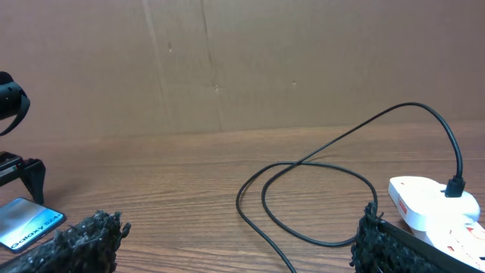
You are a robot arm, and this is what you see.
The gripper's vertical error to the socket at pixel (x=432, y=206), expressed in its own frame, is 11.2 cm down.
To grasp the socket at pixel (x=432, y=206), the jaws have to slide right.
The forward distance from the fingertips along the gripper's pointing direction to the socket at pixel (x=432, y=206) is 14.2 cm.
